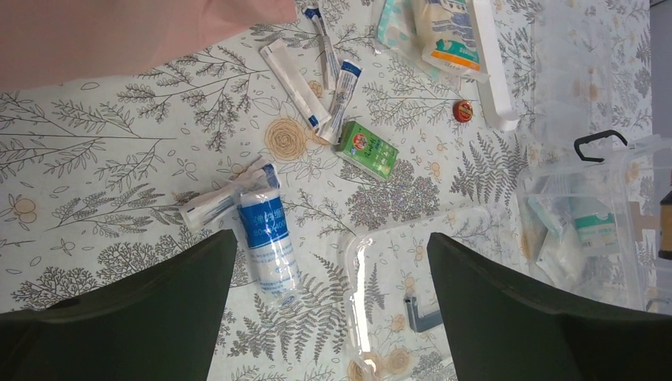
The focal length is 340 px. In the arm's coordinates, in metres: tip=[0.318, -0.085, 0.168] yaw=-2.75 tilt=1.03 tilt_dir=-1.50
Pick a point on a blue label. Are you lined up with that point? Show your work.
Blue label: pixel (268, 238)
Going straight down, the gripper lands at: (257, 229)
Offset right in the image ≈ 0.008 m
Offset up in the image ≈ -0.007 m
Image right, in the arm's axes = (cos(yaw), sin(yaw)) = (cos(-2.75), sin(-2.75)) = (-0.924, -0.382)
Image up, in the arm's axes = (-sin(yaw), cos(yaw)) = (0.382, -0.924)
Move = offset right × image right + offset up × image up = 0.008 × (-0.924, -0.382) + (-0.007) × (0.382, -0.924) = (-0.010, 0.003) m
Target = tip + move = (0.318, -0.085) + (-0.010, 0.003) = (0.308, -0.082) m
Length of the move = √((-0.010)² + 0.003²) = 0.010 m
Lined up (within 0.02 m)? 0.010 < 0.02, so yes
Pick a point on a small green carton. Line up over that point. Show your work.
Small green carton: pixel (366, 149)
Going straight down, the gripper lands at: (257, 229)
Offset right in the image ≈ 0.104 m
Offset up in the image ≈ 0.075 m
Image right, in the arm's axes = (cos(yaw), sin(yaw)) = (cos(-2.75), sin(-2.75)) = (-0.924, -0.382)
Image up, in the arm's axes = (-sin(yaw), cos(yaw)) = (0.382, -0.924)
Move = offset right × image right + offset up × image up = 0.104 × (-0.924, -0.382) + 0.075 × (0.382, -0.924) = (-0.067, -0.109) m
Target = tip + move = (0.318, -0.085) + (-0.067, -0.109) = (0.251, -0.194) m
Length of the move = √((-0.067)² + (-0.109)²) = 0.128 m
Already lined up (within 0.02 m)? 0.128 ≥ 0.02, so no
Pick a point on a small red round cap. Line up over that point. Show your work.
Small red round cap: pixel (463, 111)
Going straight down, the gripper lands at: (257, 229)
Offset right in the image ≈ 0.246 m
Offset up in the image ≈ 0.137 m
Image right, in the arm's axes = (cos(yaw), sin(yaw)) = (cos(-2.75), sin(-2.75)) = (-0.924, -0.382)
Image up, in the arm's axes = (-sin(yaw), cos(yaw)) = (0.382, -0.924)
Move = offset right × image right + offset up × image up = 0.246 × (-0.924, -0.382) + 0.137 × (0.382, -0.924) = (-0.175, -0.221) m
Target = tip + move = (0.318, -0.085) + (-0.175, -0.221) = (0.143, -0.306) m
Length of the move = √((-0.175)² + (-0.221)²) = 0.282 m
Already lined up (within 0.02 m)? 0.282 ≥ 0.02, so no
